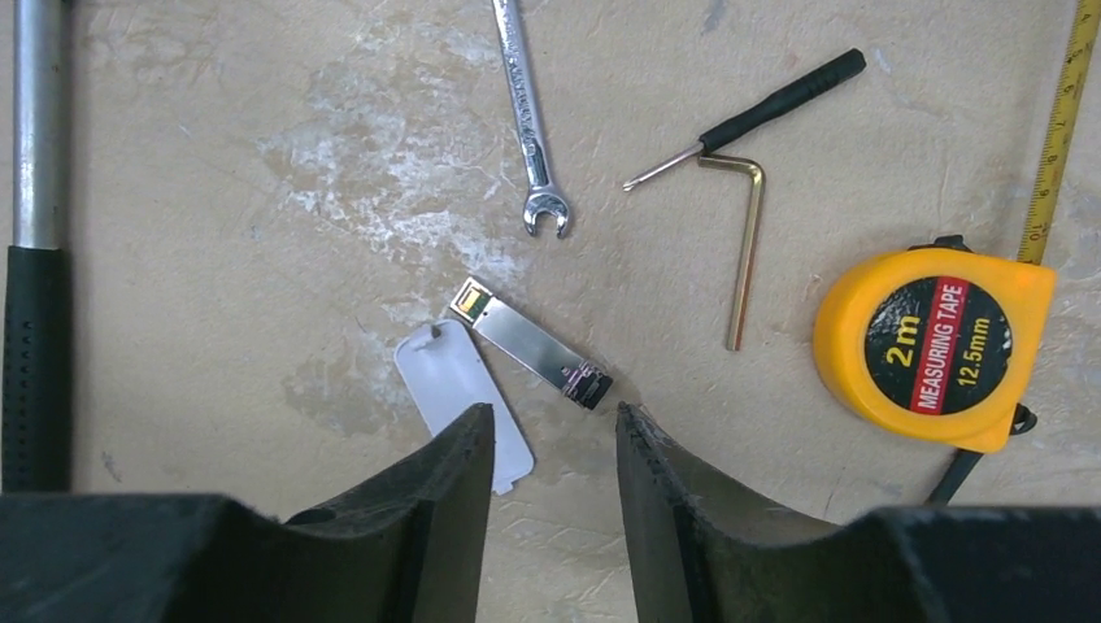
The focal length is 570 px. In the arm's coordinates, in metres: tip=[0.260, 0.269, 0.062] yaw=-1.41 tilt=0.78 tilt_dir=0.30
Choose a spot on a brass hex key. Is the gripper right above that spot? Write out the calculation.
Brass hex key: at (747, 248)
Going straight down, the gripper lands at: (569, 396)
Gap right in the image: about 0.056 m
Gap up in the image: about 0.048 m
Image right, in the arm's axes = (cos(yaw), sin(yaw)) = (cos(-1.41), sin(-1.41)) = (0.160, -0.987)
Image up, in the arm's axes = (-sin(yaw), cos(yaw)) = (0.987, 0.160)
Move = gap right * image right + gap up * image up = 0.056 * (0.160, -0.987) + 0.048 * (0.987, 0.160) = (0.056, -0.048) m
New position = tip + move = (0.260, 0.269) + (0.056, -0.048) = (0.316, 0.221) m
Distance to move = sqrt(0.056^2 + (-0.048)^2) = 0.074 m
Lined up (within 0.02 m)? 0.074 >= 0.02, so no
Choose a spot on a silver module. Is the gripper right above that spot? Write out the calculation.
Silver module: at (532, 344)
Going straight down, the gripper lands at: (569, 396)
Gap right in the image: about -0.011 m
Gap up in the image: about 0.017 m
Image right, in the arm's axes = (cos(yaw), sin(yaw)) = (cos(-1.41), sin(-1.41)) = (0.160, -0.987)
Image up, in the arm's axes = (-sin(yaw), cos(yaw)) = (0.987, 0.160)
Move = gap right * image right + gap up * image up = -0.011 * (0.160, -0.987) + 0.017 * (0.987, 0.160) = (0.015, 0.014) m
New position = tip + move = (0.260, 0.269) + (0.015, 0.014) = (0.275, 0.283) m
Distance to move = sqrt(0.015^2 + 0.014^2) = 0.021 m
Lined up (within 0.02 m)? 0.021 >= 0.02, so no
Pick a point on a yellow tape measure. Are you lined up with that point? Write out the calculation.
Yellow tape measure: at (928, 344)
Going straight down, the gripper lands at: (569, 396)
Gap right in the image: about 0.104 m
Gap up in the image: about 0.019 m
Image right, in the arm's axes = (cos(yaw), sin(yaw)) = (cos(-1.41), sin(-1.41)) = (0.160, -0.987)
Image up, in the arm's axes = (-sin(yaw), cos(yaw)) = (0.987, 0.160)
Move = gap right * image right + gap up * image up = 0.104 * (0.160, -0.987) + 0.019 * (0.987, 0.160) = (0.035, -0.100) m
New position = tip + move = (0.260, 0.269) + (0.035, -0.100) = (0.295, 0.169) m
Distance to move = sqrt(0.035^2 + (-0.100)^2) = 0.106 m
Lined up (within 0.02 m)? 0.106 >= 0.02, so no
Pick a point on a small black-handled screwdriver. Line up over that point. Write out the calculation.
Small black-handled screwdriver: at (760, 110)
Going straight down, the gripper lands at: (569, 396)
Gap right in the image: about 0.059 m
Gap up in the image: about 0.089 m
Image right, in the arm's axes = (cos(yaw), sin(yaw)) = (cos(-1.41), sin(-1.41)) = (0.160, -0.987)
Image up, in the arm's axes = (-sin(yaw), cos(yaw)) = (0.987, 0.160)
Move = gap right * image right + gap up * image up = 0.059 * (0.160, -0.987) + 0.089 * (0.987, 0.160) = (0.097, -0.044) m
New position = tip + move = (0.260, 0.269) + (0.097, -0.044) = (0.357, 0.225) m
Distance to move = sqrt(0.097^2 + (-0.044)^2) = 0.107 m
Lined up to begin with (within 0.02 m)? 0.107 >= 0.02, so no
